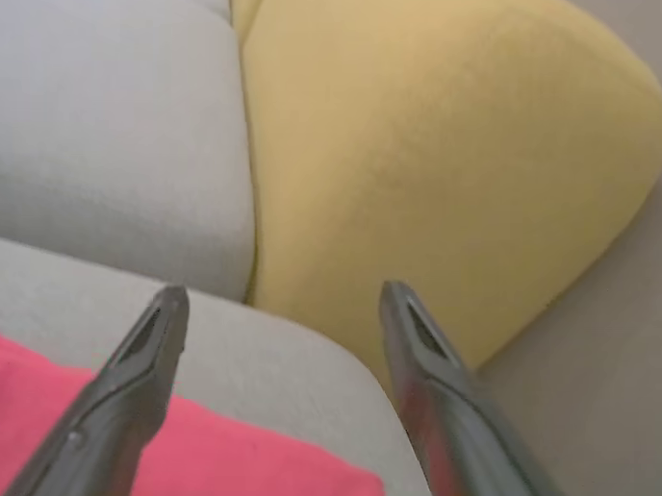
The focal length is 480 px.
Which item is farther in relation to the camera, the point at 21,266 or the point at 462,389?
the point at 21,266

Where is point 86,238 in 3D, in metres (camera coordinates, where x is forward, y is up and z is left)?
(0.440, 0.009, 0.239)

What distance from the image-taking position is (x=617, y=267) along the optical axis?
54.8 cm

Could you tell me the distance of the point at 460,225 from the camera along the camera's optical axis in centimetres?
46.6

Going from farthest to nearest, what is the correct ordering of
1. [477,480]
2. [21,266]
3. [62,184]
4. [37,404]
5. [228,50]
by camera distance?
[228,50] > [62,184] > [21,266] > [37,404] > [477,480]

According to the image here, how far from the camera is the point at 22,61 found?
51.5 cm

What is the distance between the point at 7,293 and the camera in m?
0.269

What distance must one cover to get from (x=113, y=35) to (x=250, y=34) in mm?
621

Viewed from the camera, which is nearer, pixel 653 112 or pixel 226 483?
pixel 226 483

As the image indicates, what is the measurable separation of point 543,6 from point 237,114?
0.485 m

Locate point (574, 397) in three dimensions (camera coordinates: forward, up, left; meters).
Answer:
(0.539, -0.163, -0.263)

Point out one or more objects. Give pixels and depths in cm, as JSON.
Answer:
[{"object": "yellow backrest", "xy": [430, 136], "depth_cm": 42.3}]

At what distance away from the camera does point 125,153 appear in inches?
19.44

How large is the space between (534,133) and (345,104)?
0.186m

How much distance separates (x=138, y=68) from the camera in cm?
67.2

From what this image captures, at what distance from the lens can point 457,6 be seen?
1.427ft

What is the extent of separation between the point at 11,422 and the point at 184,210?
1.161 ft

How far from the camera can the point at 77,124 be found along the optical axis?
1.577 ft
